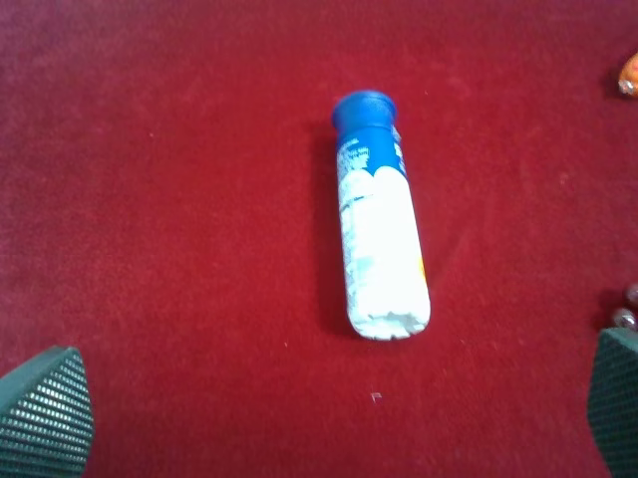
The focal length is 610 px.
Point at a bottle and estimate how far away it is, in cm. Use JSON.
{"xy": [389, 299], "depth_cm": 35.6}
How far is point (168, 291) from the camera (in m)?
0.414
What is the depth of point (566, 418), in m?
0.365
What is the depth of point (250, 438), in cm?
36.3
